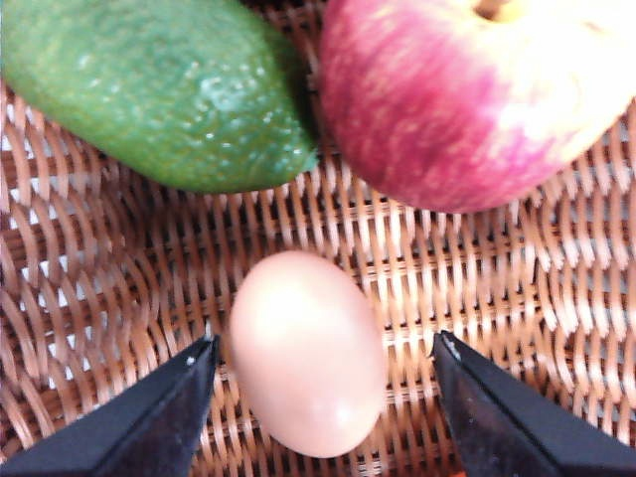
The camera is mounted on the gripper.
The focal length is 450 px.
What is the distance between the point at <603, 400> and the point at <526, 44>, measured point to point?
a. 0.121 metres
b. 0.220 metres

a.

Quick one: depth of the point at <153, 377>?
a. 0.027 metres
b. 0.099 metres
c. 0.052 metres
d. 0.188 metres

b.

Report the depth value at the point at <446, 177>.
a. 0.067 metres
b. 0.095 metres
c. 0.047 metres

b.

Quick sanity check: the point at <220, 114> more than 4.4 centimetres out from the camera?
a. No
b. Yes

b.

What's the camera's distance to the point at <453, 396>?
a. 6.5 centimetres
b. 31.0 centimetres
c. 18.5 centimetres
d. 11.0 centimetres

d.

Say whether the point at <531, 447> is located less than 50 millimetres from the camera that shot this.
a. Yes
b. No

b.

